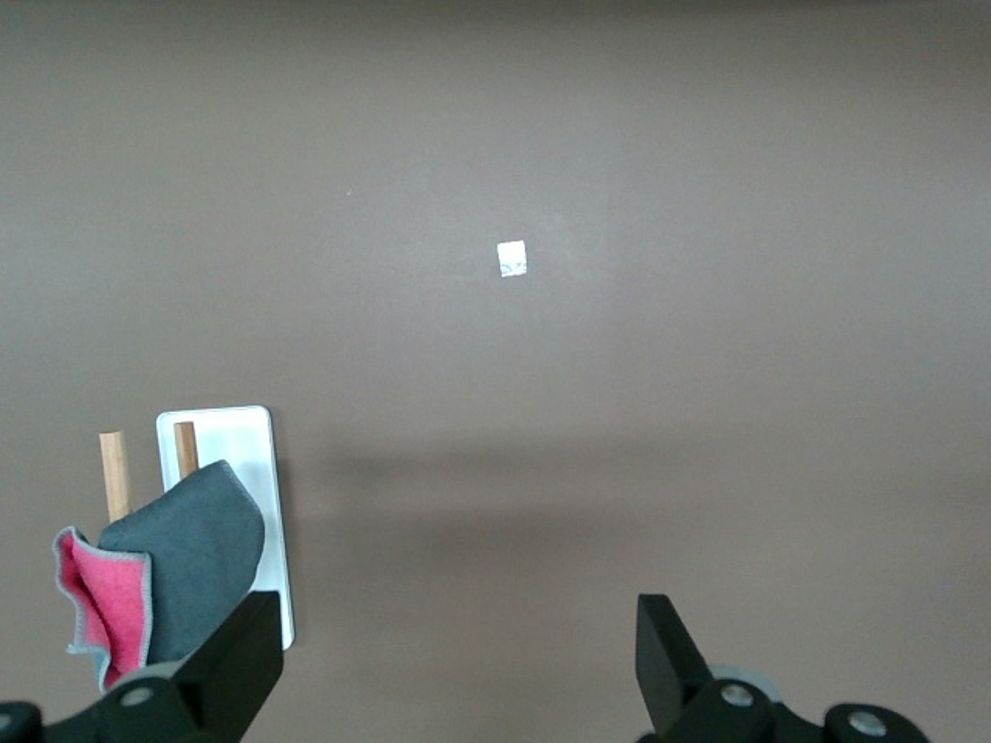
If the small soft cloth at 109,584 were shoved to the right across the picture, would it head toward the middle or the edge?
the middle
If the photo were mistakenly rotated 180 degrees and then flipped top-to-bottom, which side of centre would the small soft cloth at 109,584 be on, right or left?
right
